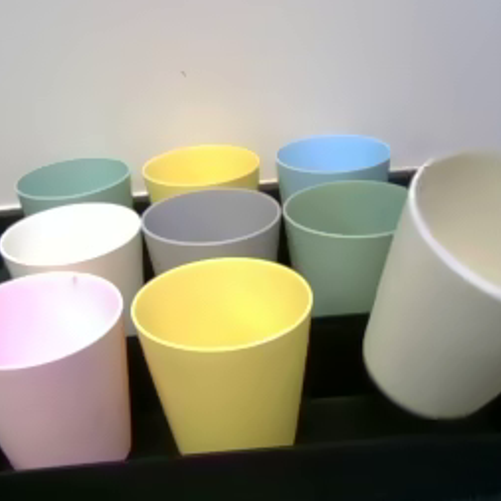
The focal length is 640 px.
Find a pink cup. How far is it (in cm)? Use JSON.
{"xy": [42, 363], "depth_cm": 24.7}
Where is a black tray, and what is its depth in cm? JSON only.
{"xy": [248, 470], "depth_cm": 26.4}
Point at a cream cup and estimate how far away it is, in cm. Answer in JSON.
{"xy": [484, 292], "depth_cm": 18.4}
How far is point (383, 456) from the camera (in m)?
0.259
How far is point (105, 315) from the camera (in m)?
0.299
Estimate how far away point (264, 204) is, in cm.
36.2
